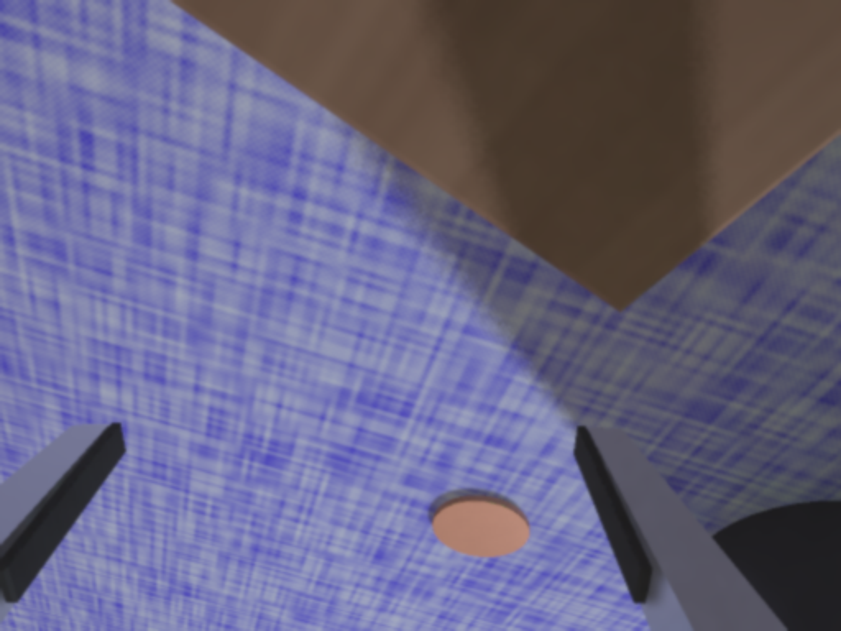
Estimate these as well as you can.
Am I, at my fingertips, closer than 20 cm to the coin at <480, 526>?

yes

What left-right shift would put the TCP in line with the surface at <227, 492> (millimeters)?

40 mm left, more or less.

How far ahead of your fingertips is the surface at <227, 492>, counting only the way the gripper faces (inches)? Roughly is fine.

2 in more.

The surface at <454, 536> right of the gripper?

yes

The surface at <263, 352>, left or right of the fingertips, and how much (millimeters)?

For the surface at <263, 352>: 22 mm left.

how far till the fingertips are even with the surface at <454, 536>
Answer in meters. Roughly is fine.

About 0.04 m.

